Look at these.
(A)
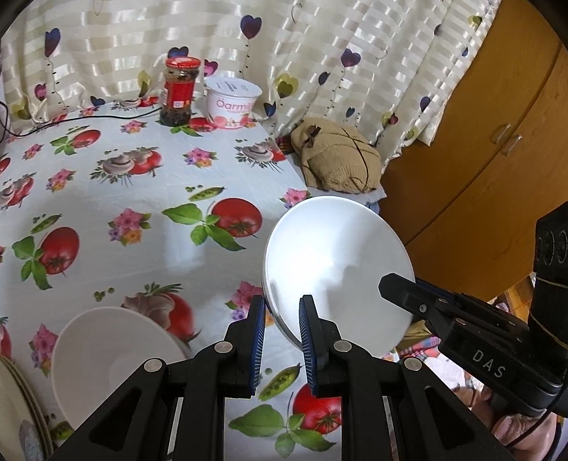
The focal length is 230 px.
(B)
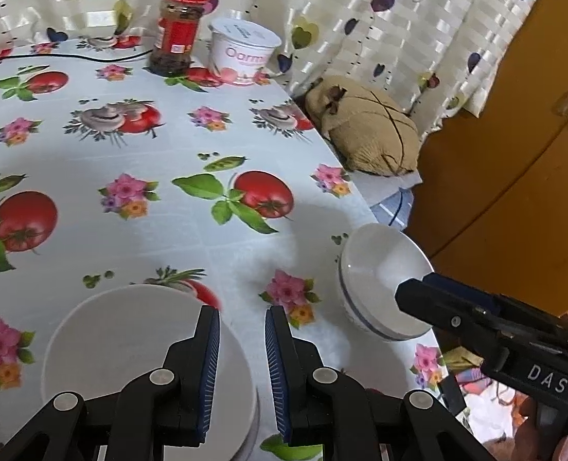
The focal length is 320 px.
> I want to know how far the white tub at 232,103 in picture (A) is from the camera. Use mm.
379 mm
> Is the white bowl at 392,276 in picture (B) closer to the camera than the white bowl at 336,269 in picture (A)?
no
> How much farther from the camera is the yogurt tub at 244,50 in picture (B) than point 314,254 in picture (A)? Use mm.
241 mm
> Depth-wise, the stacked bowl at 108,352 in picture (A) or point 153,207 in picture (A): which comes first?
the stacked bowl at 108,352 in picture (A)
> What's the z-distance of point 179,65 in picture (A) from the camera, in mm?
285 mm
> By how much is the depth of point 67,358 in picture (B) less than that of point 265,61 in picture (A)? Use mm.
292 mm
